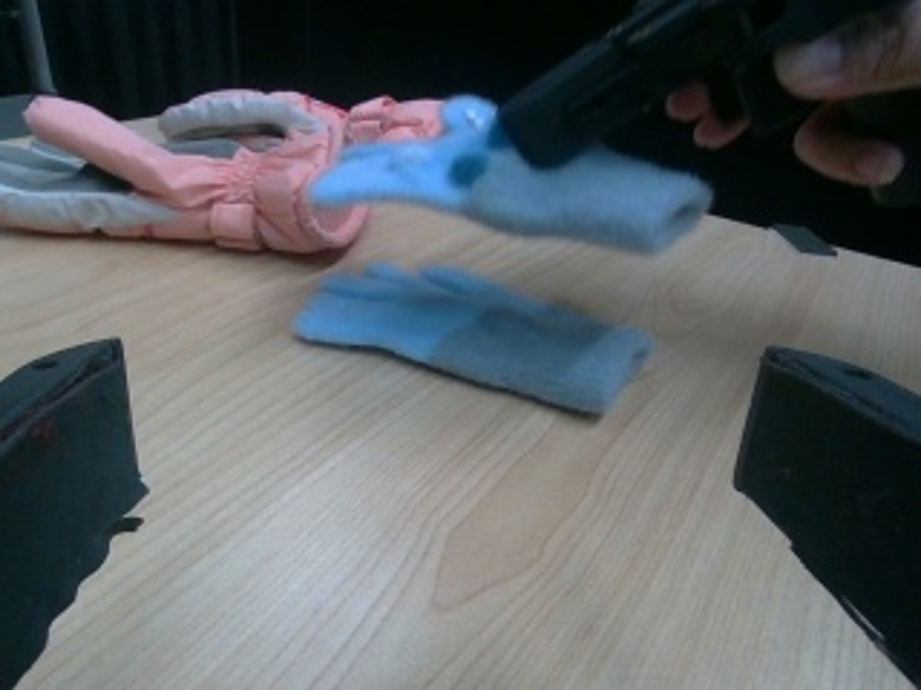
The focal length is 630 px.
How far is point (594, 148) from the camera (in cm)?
21.1
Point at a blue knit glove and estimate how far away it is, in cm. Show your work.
Pixel: (513, 343)
Opposite edges: (321, 289), (633, 371)
Apparent size = sqrt((633 - 321)**2 + (371 - 289)**2) = 323 px
Physical size ~ 13.0 cm
Distance = focal length * physical size / apparent size = 630 * 13.0 / 323 = 25.4 cm
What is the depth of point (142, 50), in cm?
141.0
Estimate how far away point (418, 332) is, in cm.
24.3
